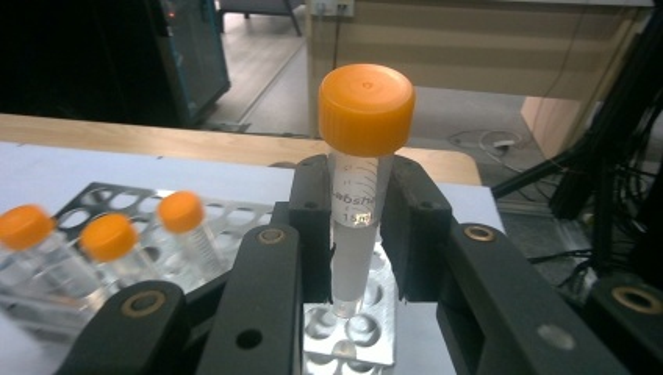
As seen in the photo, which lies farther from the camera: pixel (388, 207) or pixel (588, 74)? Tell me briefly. Probably pixel (588, 74).
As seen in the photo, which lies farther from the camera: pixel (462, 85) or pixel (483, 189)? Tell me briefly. Probably pixel (462, 85).
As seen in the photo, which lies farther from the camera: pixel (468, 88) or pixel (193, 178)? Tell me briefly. Probably pixel (468, 88).
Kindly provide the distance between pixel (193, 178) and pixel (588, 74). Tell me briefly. About 4.8 feet.
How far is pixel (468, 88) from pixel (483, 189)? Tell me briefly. The distance is about 3.8 feet.
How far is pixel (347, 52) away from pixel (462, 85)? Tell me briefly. About 1.6 feet.
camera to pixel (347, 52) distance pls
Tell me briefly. Around 4.6 feet.
